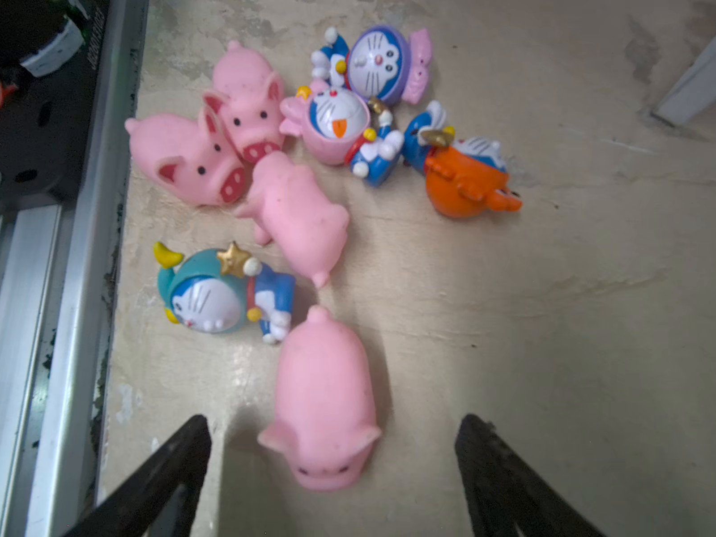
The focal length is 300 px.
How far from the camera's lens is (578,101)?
148 mm

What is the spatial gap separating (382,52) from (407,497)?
15.4 centimetres

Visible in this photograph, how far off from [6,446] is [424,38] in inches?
8.80

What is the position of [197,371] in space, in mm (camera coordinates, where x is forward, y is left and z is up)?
(112, 62, -37)

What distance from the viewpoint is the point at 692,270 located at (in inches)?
4.86

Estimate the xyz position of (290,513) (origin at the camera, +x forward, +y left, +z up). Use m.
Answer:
(0.099, 0.023, -0.075)

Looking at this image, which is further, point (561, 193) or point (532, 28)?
point (532, 28)

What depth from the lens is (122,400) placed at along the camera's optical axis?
109mm

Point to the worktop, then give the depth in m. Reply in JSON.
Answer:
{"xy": [560, 326], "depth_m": 0.117}

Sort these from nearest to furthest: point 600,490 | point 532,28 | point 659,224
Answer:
point 600,490, point 659,224, point 532,28

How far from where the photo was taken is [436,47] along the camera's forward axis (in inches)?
6.34

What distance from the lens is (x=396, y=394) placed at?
0.361 feet

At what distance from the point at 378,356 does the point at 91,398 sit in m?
0.12

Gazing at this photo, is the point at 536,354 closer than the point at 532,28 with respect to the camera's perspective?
Yes

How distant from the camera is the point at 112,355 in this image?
114mm

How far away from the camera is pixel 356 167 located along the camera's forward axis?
115 mm

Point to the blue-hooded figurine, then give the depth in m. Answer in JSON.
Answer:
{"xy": [216, 298], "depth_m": 0.096}

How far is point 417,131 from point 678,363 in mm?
118

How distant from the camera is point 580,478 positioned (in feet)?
0.34
